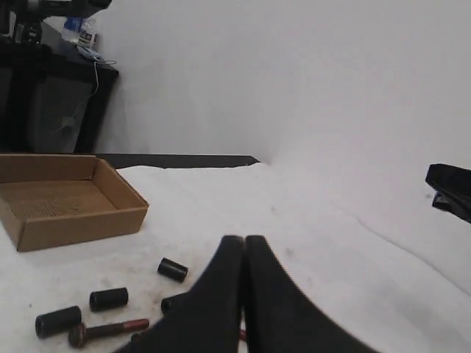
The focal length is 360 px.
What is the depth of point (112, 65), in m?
1.422
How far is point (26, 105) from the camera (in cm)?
189.5
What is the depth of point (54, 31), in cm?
167.5
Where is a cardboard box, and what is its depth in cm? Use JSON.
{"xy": [61, 200], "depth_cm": 50.5}
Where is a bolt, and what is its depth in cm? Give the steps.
Pixel: (81, 334)
Edge pixels: (69, 338), (139, 319)
Size in the image = √((139 − 69)² + (338 − 319)²) = 73 px
Physical size ≈ 6.4 cm
Distance = focal length × physical size / size in the image = 360 × 6.4 / 73 = 31.6 cm
